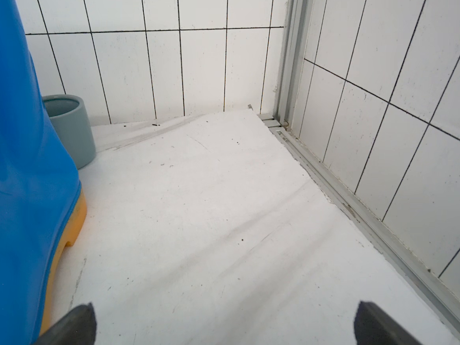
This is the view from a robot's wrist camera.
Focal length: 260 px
### Give me the side offset to the grey cup, measured from the fingertips. (Unit: mm)
190 mm left, more or less.

### Teleop check — nudging the hand 600 mm forward, would it still be short of the grey cup?
no

